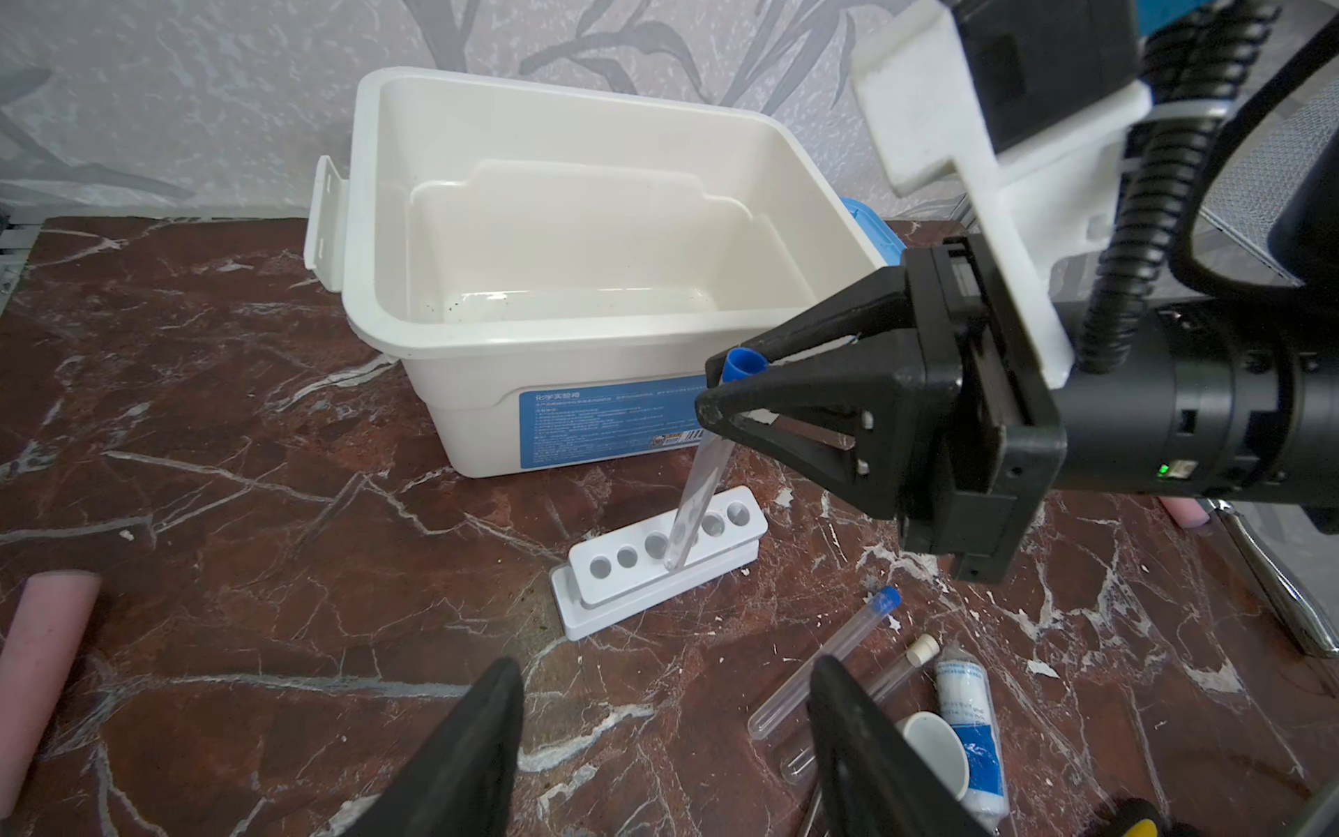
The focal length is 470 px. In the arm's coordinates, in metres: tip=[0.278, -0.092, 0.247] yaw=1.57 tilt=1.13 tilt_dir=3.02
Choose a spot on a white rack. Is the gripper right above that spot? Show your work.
White rack: pixel (646, 590)
Where the gripper would land: (567, 764)
Error right in the image: about 0.042 m
Error up in the image: about 0.093 m
Image right, in the arm's axes = (cos(yaw), sin(yaw)) = (cos(1.57), sin(1.57)) = (0.001, 1.000)
Image up, in the arm's axes = (-sin(yaw), cos(yaw)) = (-1.000, 0.001)
Move = error right * image right + error up * image up = 0.042 * (0.001, 1.000) + 0.093 * (-1.000, 0.001) = (-0.093, 0.042) m
Goal = tip + move = (0.278, -0.092) + (-0.093, 0.042) = (0.185, -0.050) m
Length of the move = sqrt((-0.093)^2 + 0.042^2) = 0.102 m
Lined up (within 0.02 m)? 0.102 >= 0.02, so no
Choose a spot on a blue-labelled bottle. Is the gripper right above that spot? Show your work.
Blue-labelled bottle: pixel (971, 740)
Where the gripper would land: (567, 764)
Error right in the image: about 0.265 m
Error up in the image: about 0.011 m
Image right, in the arm's axes = (cos(yaw), sin(yaw)) = (cos(1.57), sin(1.57)) = (0.001, 1.000)
Image up, in the arm's axes = (-sin(yaw), cos(yaw)) = (-1.000, 0.001)
Move = error right * image right + error up * image up = 0.265 * (0.001, 1.000) + 0.011 * (-1.000, 0.001) = (-0.011, 0.265) m
Goal = tip + move = (0.278, -0.092) + (-0.011, 0.265) = (0.267, 0.173) m
Length of the move = sqrt((-0.011)^2 + 0.265^2) = 0.265 m
Lined up (within 0.02 m)? 0.265 >= 0.02, so no
